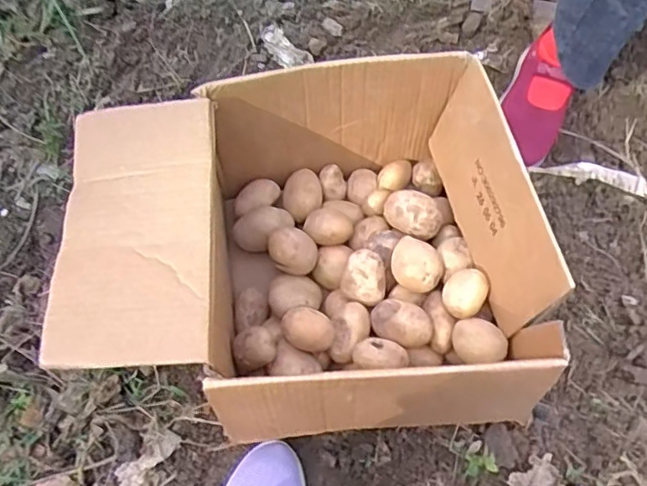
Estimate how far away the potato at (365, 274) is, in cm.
71.9
